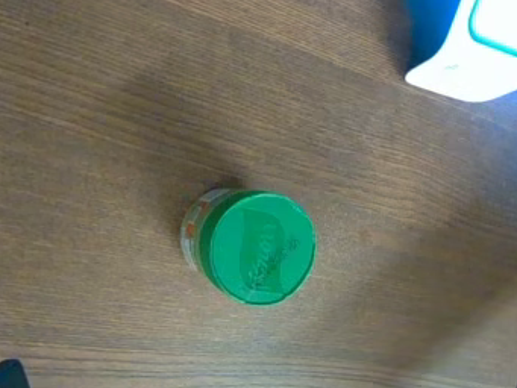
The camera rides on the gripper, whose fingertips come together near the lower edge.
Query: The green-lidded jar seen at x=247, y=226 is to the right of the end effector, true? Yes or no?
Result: No.
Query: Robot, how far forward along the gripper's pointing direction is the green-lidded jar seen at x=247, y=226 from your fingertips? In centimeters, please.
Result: 17.3cm.
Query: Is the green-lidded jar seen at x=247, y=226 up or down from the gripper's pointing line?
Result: Down.
